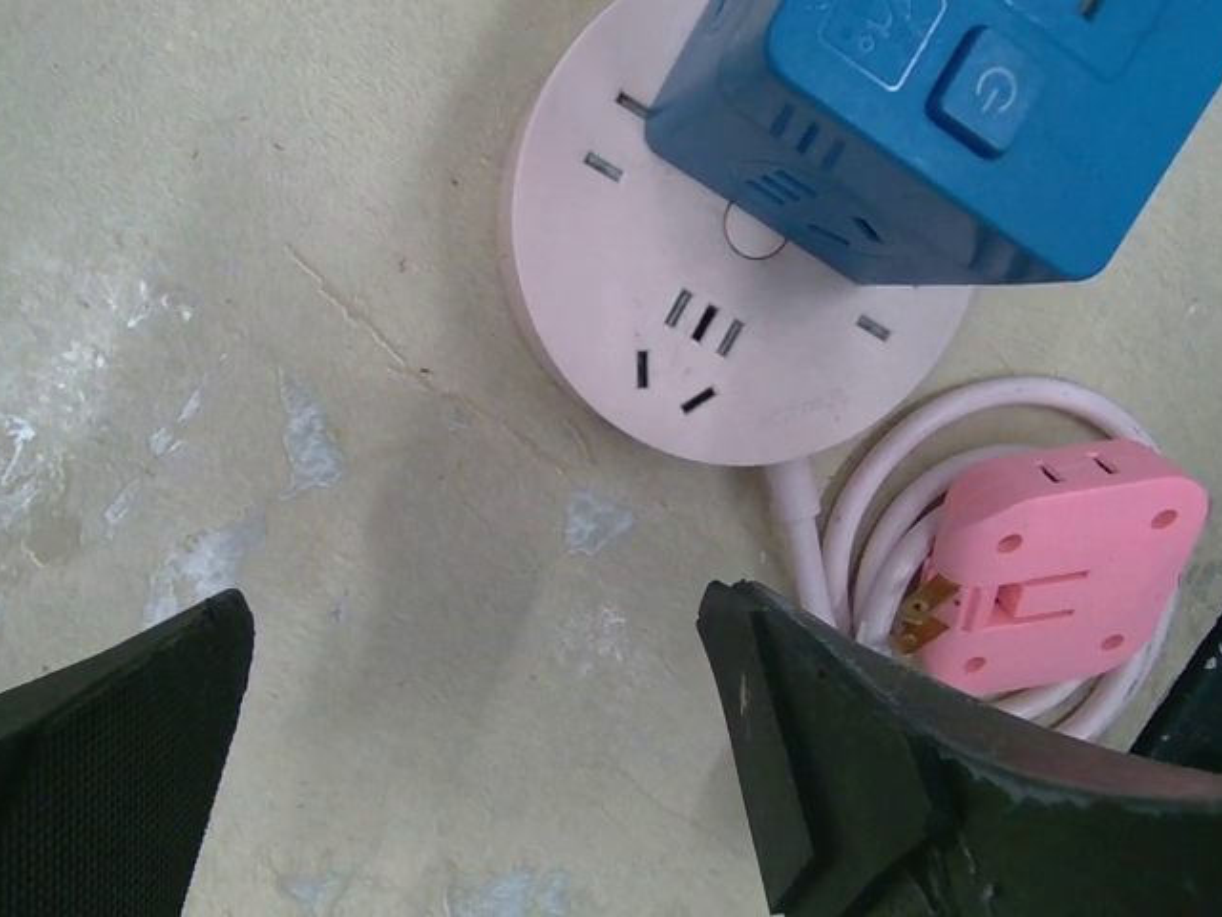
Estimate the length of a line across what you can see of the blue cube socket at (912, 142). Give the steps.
Actual size ~ 8.0 cm
Edge pixels: (650, 142), (1182, 142)
Size in pixels = 1182 - 650 = 532 px
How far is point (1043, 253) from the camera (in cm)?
11.1
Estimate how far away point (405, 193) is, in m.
0.182
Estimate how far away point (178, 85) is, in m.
0.172
